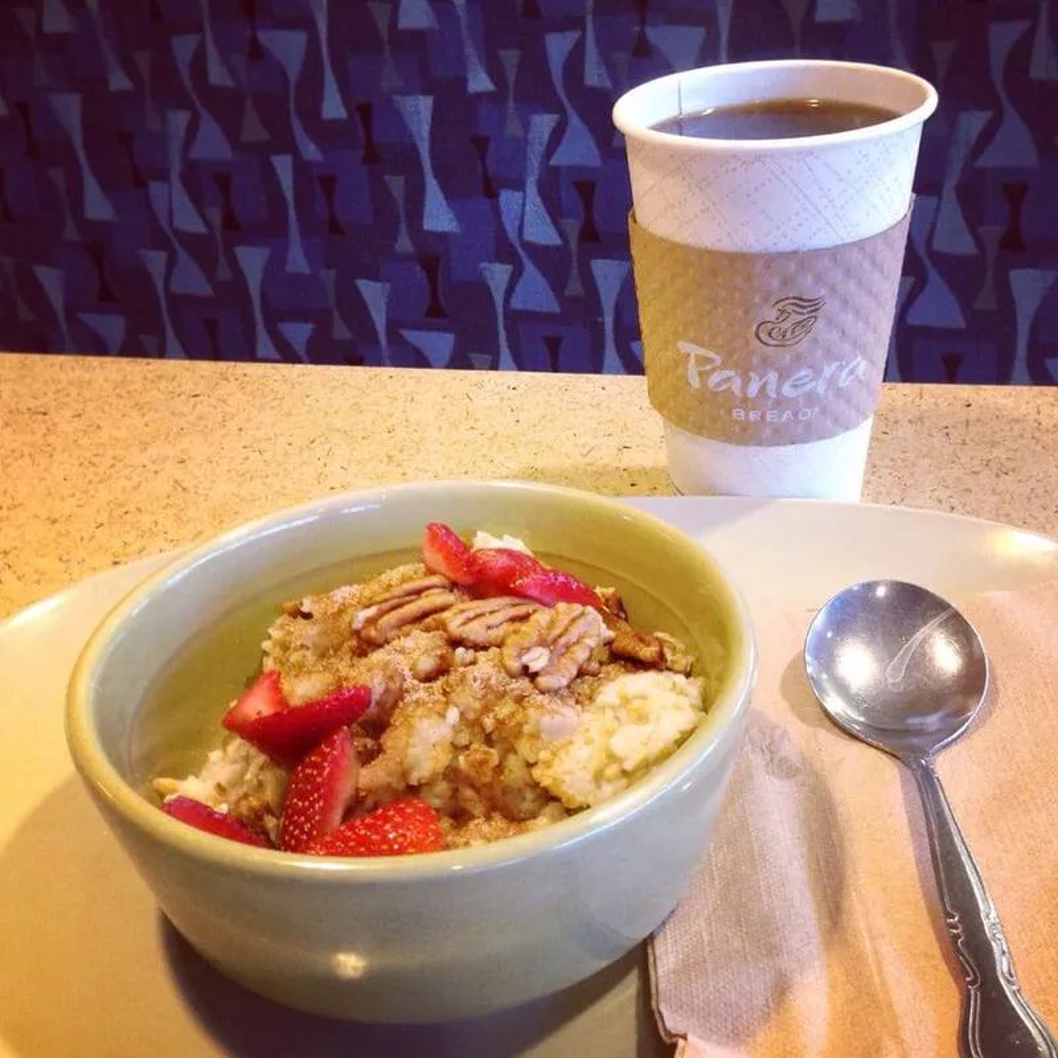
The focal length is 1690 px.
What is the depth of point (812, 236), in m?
0.455
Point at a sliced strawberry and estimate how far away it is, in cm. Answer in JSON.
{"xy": [385, 832], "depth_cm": 35.2}
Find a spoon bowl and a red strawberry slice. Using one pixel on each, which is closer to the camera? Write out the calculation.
Spoon bowl: at (897, 667), depth ≈ 43.5 cm
Red strawberry slice: at (302, 724), depth ≈ 38.3 cm
Comparison: 38.3 < 43.5
Closer: red strawberry slice
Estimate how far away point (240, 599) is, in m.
0.423
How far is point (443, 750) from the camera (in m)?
0.381
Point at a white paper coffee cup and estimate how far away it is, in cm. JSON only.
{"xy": [773, 222], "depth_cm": 45.1}
